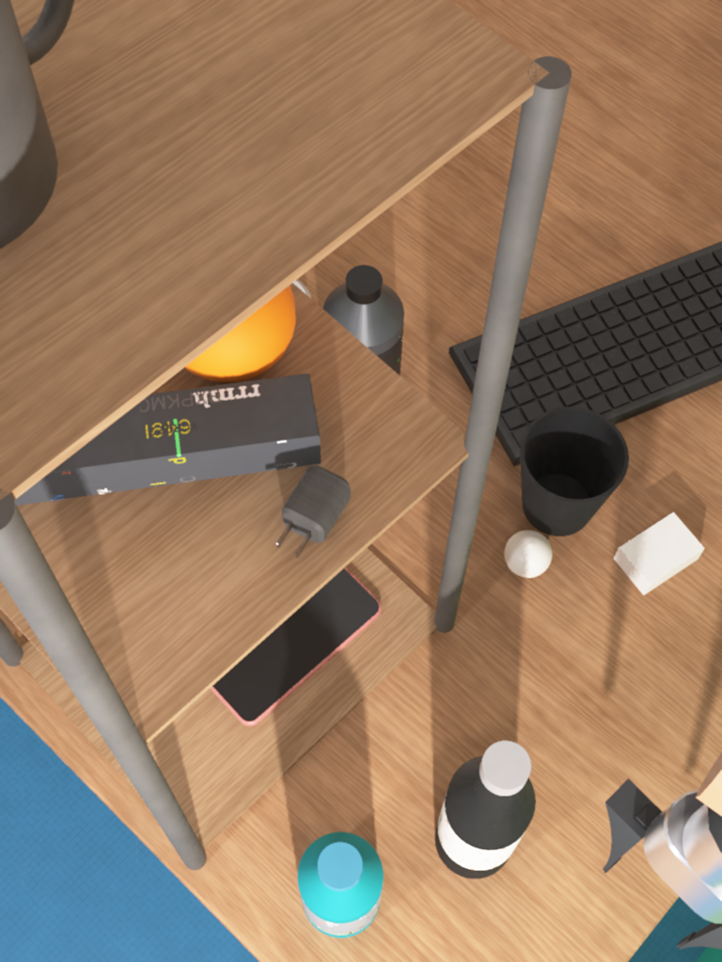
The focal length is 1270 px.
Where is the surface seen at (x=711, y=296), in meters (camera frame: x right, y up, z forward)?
(0.328, 0.173, 1.192)

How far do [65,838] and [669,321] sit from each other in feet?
4.008

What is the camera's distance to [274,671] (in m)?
1.029

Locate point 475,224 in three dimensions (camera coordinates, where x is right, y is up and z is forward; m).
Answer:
(0.112, 0.252, 1.249)

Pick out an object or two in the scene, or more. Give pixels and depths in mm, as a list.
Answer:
- cup [570,468]: 1111 mm

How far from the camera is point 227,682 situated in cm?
102.4

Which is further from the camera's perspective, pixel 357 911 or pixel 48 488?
pixel 357 911

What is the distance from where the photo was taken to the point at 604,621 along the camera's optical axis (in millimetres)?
1065

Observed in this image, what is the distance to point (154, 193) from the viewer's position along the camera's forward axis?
0.475 meters

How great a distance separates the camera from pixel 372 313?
1.045m

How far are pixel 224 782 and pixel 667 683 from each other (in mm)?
367

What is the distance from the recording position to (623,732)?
1.023m

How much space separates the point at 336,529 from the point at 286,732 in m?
0.315

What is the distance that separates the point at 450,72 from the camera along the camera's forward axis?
0.503 metres

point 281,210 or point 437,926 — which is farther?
point 437,926

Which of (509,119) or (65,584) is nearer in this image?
(65,584)

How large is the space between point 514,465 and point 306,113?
0.665 meters

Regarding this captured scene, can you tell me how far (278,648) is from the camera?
1.037 meters
